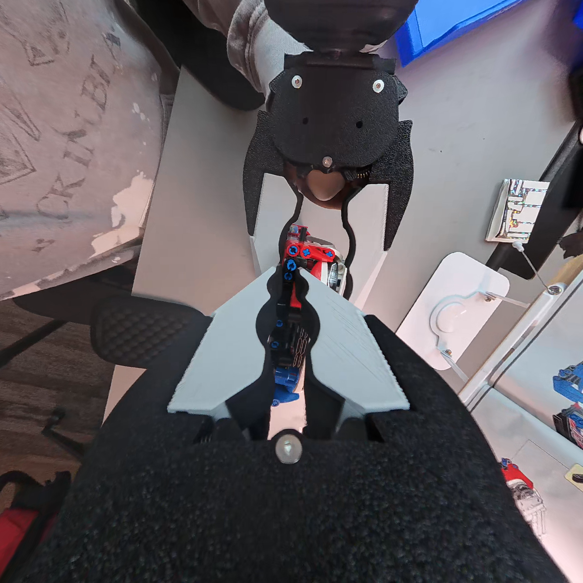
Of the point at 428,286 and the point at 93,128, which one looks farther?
the point at 428,286

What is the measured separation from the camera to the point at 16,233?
228 mm

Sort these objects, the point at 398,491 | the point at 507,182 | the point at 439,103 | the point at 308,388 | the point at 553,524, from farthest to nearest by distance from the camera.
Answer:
1. the point at 507,182
2. the point at 439,103
3. the point at 553,524
4. the point at 308,388
5. the point at 398,491

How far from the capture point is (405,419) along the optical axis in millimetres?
61

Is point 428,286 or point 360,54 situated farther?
point 428,286

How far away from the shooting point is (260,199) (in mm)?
158

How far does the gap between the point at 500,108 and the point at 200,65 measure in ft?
1.44

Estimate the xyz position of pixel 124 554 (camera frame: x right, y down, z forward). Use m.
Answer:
(-0.026, 0.042, 0.039)

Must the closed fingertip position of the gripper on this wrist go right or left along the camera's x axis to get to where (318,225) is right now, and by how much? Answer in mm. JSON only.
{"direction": "right", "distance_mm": 44}

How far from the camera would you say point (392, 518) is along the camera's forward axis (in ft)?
0.14

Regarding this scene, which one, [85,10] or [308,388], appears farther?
[85,10]

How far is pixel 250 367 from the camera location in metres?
0.07

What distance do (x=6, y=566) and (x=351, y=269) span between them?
1.22 meters

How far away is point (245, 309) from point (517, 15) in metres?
0.56

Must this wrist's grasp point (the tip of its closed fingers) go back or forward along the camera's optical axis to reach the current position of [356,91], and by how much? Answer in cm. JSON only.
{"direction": "back", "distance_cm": 2.1}

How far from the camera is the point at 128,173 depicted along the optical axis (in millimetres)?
305

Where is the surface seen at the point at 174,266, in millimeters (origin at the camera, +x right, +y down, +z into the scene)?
(-190, -41, 395)

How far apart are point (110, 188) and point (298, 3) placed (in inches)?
12.55

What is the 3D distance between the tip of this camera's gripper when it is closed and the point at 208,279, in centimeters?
29.1

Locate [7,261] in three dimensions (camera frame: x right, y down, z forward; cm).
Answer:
(-27.1, -2.8, 23.3)

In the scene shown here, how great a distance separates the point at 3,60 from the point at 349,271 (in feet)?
0.96

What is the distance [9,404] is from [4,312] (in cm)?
49.9

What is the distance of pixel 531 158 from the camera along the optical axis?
40.5 centimetres

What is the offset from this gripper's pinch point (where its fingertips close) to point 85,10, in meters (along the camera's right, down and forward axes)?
(-0.181, -0.232, 0.062)

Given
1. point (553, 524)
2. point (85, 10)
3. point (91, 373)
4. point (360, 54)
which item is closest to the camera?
point (360, 54)

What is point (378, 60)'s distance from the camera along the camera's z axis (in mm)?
128

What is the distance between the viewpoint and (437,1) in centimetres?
32.1
